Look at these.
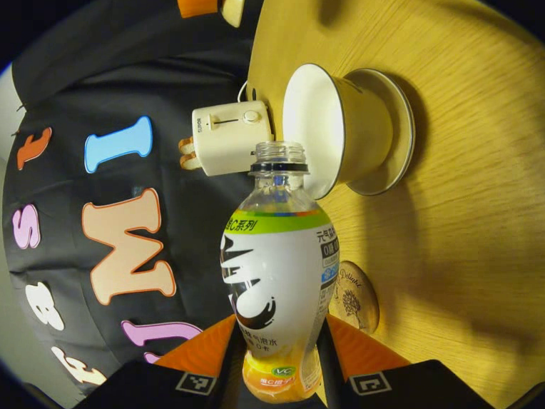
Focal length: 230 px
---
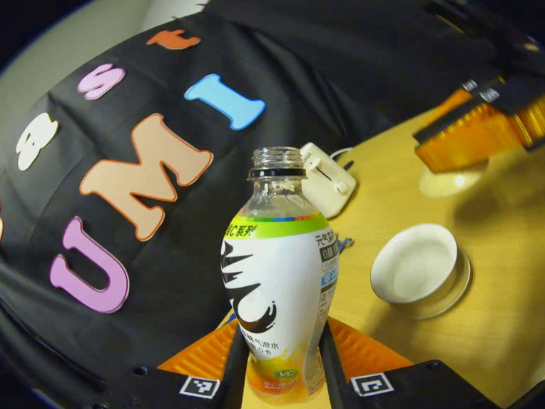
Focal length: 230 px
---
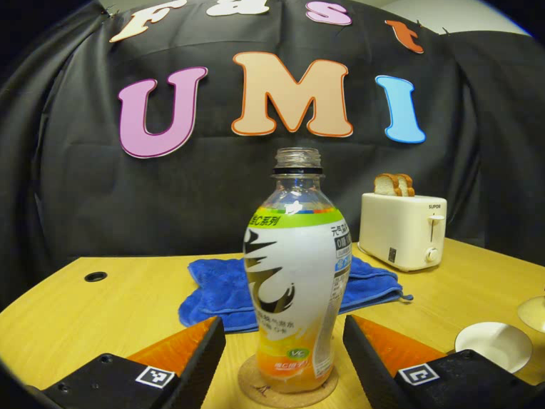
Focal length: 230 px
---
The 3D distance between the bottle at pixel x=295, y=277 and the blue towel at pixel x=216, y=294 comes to 22.7 centimeters.
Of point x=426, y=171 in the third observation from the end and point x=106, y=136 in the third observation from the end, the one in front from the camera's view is point x=426, y=171 in the third observation from the end.
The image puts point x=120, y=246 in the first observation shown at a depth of 60.4 centimeters.
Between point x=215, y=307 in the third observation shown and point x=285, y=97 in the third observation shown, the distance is 61.1 centimeters.
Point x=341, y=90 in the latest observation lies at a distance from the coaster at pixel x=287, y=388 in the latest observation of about 78.2 centimeters.
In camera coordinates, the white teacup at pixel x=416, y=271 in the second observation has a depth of 18.4 centimeters.
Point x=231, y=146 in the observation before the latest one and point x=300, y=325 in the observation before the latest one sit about 71.9 centimeters from each other.
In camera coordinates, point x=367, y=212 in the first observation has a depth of 18.5 centimeters.
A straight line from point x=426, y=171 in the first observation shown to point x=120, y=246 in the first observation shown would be 77.9 centimeters long.
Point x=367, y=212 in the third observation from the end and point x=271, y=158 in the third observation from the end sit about 11.9 centimeters from each other.
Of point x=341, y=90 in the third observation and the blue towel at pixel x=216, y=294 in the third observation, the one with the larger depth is point x=341, y=90 in the third observation.
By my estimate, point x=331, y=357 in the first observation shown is 7.6 centimeters from the camera.
